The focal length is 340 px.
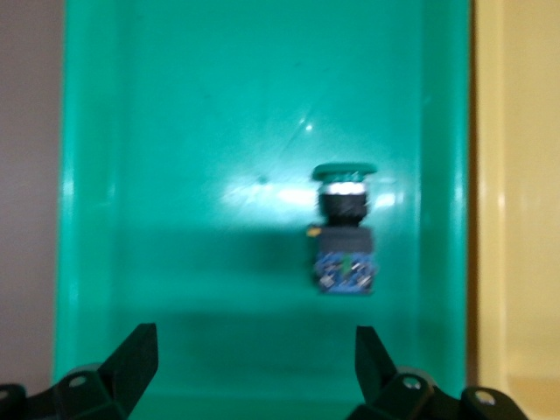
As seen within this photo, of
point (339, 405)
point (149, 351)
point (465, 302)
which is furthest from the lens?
point (339, 405)

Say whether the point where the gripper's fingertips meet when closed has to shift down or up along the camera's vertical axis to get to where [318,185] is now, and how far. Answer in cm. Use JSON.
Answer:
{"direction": "up", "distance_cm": 7.7}

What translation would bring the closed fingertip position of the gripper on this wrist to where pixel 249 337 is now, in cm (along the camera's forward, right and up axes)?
(6.6, -1.1, -2.6)

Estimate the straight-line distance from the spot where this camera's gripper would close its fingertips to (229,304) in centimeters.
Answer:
7.1

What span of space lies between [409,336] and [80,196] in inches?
9.21

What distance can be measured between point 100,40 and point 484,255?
0.925ft

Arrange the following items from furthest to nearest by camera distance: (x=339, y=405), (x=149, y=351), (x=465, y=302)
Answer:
(x=339, y=405)
(x=465, y=302)
(x=149, y=351)

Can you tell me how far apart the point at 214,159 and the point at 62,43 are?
0.456ft

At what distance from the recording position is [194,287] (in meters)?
0.231

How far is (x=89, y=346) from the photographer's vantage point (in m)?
0.221

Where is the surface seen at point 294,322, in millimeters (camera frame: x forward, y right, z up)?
(229, 8, -75)

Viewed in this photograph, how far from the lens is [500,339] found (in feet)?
0.651

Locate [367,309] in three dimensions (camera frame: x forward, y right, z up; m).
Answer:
(0.227, 0.057, -0.066)

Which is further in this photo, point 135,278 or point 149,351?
point 135,278

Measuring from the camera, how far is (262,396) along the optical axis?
0.746 ft

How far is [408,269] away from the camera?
8.93 inches

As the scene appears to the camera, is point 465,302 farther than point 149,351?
Yes

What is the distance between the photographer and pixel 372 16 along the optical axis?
0.758 feet

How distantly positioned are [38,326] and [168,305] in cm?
9.4

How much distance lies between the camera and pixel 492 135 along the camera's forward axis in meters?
0.199

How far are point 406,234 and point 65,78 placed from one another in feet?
0.799

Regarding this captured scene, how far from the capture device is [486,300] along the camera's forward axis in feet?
0.651

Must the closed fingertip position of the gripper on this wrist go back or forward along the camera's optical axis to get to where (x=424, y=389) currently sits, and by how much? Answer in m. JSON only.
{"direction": "back", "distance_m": 0.063}

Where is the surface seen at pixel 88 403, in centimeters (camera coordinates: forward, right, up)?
(9.5, -5.5, -5.5)

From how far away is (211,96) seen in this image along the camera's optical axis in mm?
234

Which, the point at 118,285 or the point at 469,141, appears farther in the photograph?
the point at 118,285

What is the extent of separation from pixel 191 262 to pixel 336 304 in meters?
0.103
